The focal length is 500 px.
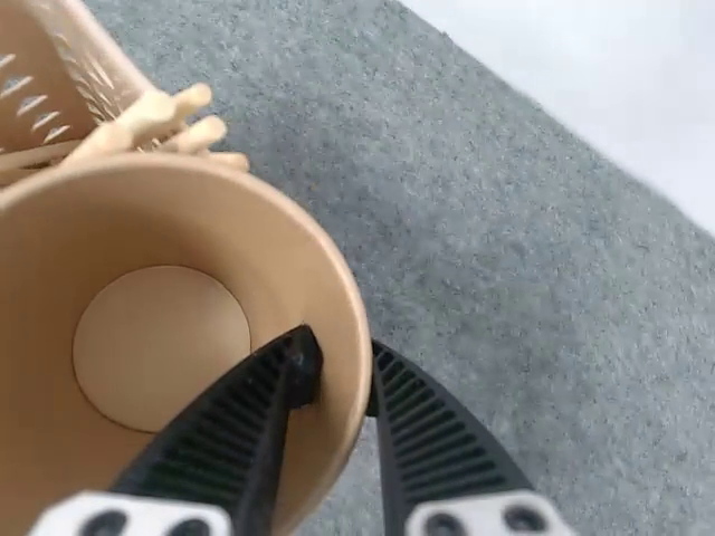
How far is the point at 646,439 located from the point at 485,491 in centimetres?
29.0

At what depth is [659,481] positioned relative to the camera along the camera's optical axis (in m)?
0.314

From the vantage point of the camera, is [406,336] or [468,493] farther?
[406,336]

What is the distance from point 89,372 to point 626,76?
30.6cm

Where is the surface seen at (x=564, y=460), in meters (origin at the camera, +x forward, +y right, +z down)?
(0.300, 0.117, 0.114)

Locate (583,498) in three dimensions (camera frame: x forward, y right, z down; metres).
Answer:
(0.299, 0.127, 0.136)

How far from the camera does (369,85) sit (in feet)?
1.036

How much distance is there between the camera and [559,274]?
1.066 ft

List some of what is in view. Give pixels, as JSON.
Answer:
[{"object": "top paper cup", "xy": [156, 335]}]

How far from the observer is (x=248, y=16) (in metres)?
0.304

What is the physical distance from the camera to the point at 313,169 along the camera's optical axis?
0.296m

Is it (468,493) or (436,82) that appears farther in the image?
(436,82)

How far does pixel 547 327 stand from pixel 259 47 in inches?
9.66

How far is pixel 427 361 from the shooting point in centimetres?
29.0

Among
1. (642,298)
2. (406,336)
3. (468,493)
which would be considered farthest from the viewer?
(642,298)

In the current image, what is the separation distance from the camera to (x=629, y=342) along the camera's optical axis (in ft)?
1.079

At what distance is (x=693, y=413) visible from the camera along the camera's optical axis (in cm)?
33.1

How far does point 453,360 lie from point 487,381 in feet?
0.081
